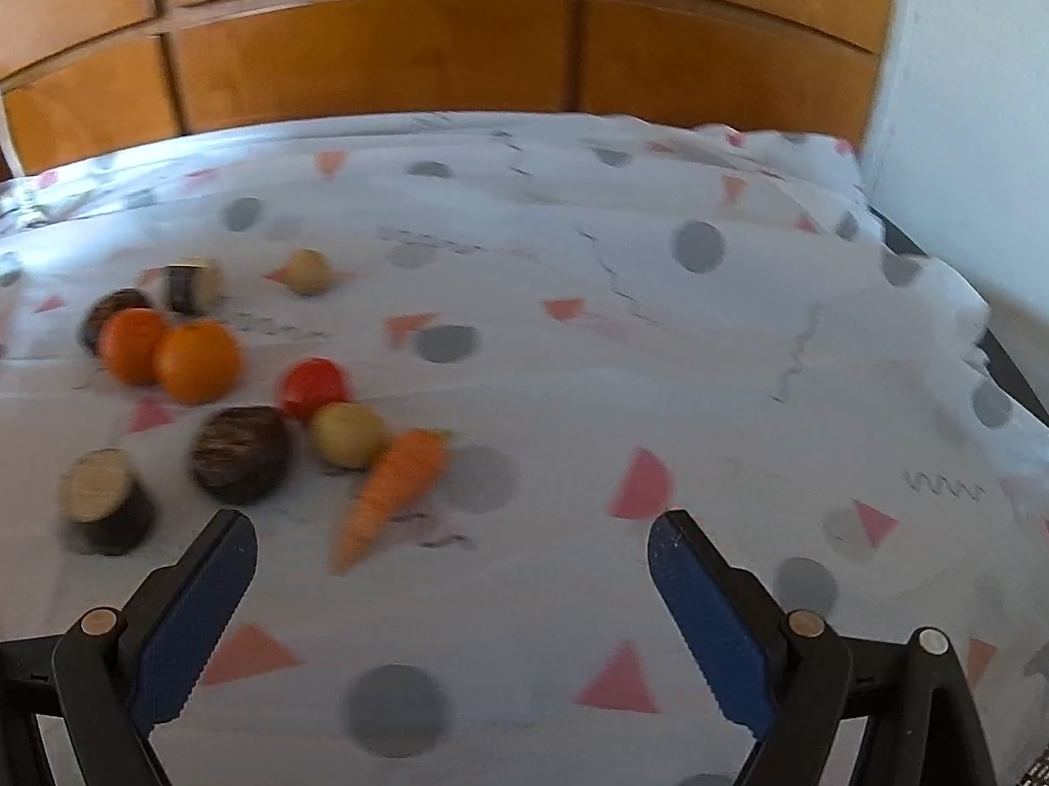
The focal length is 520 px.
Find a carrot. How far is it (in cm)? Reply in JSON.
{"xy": [391, 493], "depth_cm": 17.4}
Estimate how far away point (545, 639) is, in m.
0.144
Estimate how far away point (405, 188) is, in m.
0.344
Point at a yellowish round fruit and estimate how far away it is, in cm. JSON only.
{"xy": [347, 436], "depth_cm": 18.8}
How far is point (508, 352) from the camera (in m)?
0.244
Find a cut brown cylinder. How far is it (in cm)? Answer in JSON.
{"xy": [105, 507], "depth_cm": 15.0}
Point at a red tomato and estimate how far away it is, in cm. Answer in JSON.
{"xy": [313, 385], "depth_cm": 20.4}
